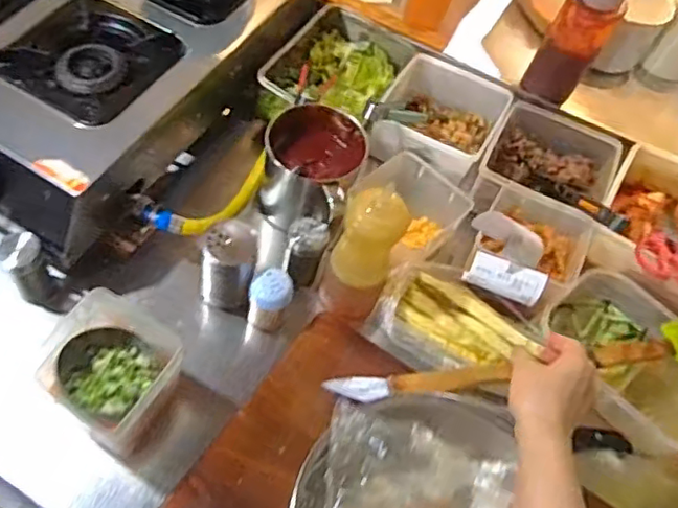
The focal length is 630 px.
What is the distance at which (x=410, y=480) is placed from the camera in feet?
1.90

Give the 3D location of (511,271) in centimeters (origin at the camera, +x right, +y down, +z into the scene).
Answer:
(18.4, 2.0, 73.9)

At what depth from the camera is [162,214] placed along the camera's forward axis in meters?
0.72

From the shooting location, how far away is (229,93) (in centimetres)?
84.8

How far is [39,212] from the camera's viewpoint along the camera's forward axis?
65.1 cm

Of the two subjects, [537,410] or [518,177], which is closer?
[537,410]

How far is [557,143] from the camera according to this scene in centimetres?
90.8

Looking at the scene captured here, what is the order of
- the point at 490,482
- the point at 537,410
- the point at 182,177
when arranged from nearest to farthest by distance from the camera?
the point at 537,410, the point at 490,482, the point at 182,177

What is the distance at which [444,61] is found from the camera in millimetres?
950

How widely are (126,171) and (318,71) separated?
374 millimetres

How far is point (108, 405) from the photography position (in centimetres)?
58.5

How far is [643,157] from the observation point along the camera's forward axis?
89.1cm

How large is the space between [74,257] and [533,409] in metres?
0.49

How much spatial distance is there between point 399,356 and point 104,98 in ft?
1.56

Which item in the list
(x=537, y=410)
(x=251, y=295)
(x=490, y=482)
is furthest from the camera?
(x=251, y=295)

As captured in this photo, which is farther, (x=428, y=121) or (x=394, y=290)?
(x=428, y=121)

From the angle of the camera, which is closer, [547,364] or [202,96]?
[547,364]

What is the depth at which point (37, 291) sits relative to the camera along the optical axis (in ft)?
2.27

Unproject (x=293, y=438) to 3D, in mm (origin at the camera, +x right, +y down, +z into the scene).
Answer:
(-50, 194, 653)

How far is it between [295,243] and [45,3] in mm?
457

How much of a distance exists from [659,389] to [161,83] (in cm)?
69.5

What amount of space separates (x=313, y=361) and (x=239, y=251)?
5.99 inches

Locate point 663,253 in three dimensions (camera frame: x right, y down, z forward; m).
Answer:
(0.354, 0.001, 0.776)
